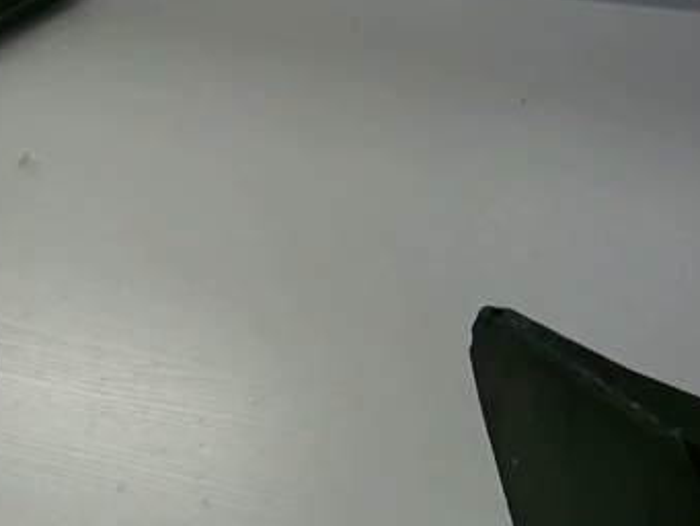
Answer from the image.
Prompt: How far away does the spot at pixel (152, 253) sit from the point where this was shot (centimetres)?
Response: 56.5 centimetres

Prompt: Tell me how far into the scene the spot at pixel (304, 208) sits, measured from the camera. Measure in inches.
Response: 23.1 inches

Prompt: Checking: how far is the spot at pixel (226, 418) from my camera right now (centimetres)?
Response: 50.7 centimetres

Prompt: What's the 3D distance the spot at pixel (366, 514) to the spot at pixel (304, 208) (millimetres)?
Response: 216 millimetres

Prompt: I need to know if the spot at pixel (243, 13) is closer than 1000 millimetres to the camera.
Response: yep

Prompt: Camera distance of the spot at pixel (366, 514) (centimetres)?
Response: 48.0 centimetres

